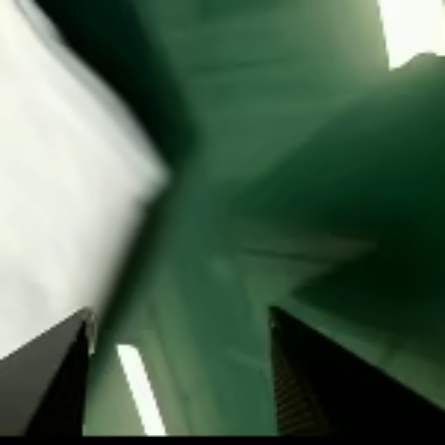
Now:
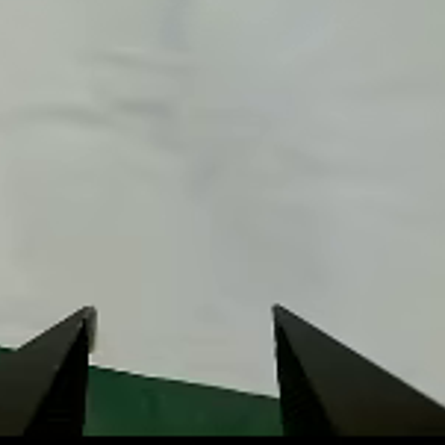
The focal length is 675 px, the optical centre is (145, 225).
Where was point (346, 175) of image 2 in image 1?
out of view
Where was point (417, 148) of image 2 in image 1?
out of view
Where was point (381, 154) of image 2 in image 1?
out of view
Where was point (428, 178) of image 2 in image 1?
out of view
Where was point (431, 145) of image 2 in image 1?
out of view
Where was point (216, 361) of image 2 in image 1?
out of view
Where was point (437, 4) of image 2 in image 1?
out of view
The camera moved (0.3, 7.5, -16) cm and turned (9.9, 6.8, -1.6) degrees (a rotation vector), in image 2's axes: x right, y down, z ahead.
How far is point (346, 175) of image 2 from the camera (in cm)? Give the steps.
Same point in image 1: out of view, so can't triangulate
Depth ≈ 29.8 cm
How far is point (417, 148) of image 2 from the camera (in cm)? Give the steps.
Same point in image 1: out of view, so can't triangulate
Depth ≈ 27.9 cm
